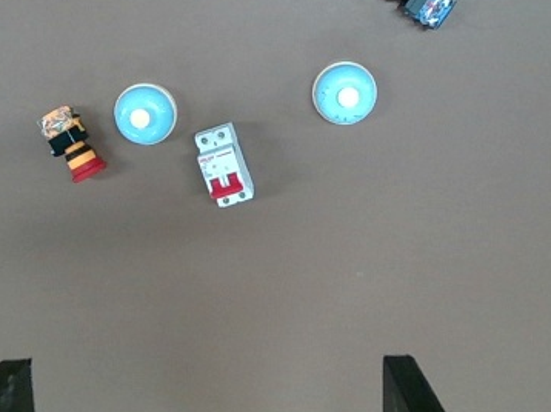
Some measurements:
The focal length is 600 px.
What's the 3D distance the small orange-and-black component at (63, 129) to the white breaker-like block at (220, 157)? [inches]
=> around 6.6 inches
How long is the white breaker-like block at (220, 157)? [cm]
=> around 7.4 centimeters
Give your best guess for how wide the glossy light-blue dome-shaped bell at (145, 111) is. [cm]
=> around 6.1 centimeters
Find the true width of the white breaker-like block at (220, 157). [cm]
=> around 4.3 centimeters
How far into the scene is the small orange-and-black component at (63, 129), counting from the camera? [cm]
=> around 60.4 centimeters
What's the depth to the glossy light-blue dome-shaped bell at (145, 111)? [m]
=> around 0.585 meters
